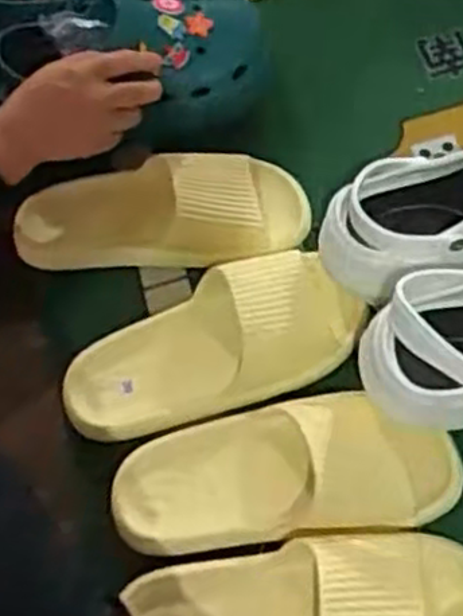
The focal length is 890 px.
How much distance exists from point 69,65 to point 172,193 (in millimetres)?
134

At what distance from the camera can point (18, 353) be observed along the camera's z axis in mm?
760

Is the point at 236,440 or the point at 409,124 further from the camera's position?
the point at 409,124

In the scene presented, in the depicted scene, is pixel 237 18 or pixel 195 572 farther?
pixel 237 18

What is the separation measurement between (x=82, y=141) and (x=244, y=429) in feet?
0.871

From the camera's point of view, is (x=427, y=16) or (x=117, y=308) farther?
(x=427, y=16)

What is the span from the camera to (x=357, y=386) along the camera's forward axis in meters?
0.707

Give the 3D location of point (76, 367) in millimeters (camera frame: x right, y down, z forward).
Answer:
(-119, 43, 713)

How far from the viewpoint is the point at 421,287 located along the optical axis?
63.9cm

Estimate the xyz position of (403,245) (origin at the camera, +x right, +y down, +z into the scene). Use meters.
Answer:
(0.129, -0.047, 0.658)

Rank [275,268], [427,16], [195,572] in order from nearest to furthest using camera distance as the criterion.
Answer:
[195,572], [275,268], [427,16]

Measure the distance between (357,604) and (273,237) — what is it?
291 mm

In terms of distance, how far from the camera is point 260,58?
2.552 feet

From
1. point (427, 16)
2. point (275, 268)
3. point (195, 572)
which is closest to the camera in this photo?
point (195, 572)

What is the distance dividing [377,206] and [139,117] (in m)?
0.211

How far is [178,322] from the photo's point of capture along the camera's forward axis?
718mm

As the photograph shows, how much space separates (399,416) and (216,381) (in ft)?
0.466

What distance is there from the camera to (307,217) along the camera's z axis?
2.513 feet

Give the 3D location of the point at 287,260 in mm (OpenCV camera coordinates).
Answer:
(47, -40, 739)

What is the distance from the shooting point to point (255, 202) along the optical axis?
2.479ft

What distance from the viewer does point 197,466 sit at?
68.6 centimetres

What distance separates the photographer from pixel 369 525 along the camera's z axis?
25.80 inches

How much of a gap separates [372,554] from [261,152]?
0.348m
